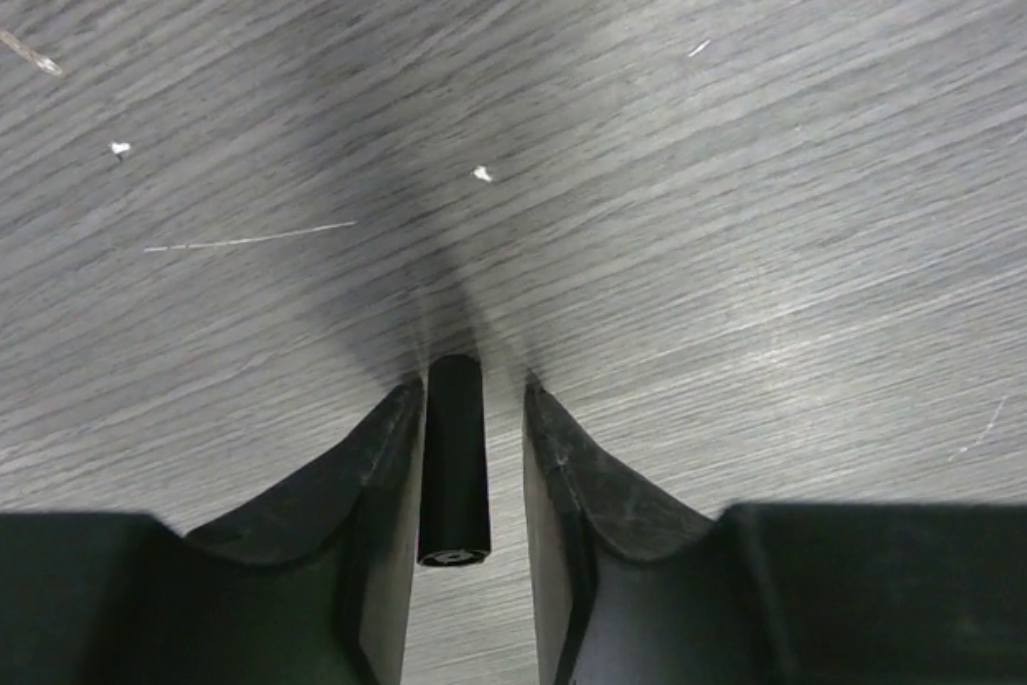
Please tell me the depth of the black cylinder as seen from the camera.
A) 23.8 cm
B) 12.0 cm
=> B
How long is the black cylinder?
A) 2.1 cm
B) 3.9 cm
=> B
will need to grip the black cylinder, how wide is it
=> 1.1 cm
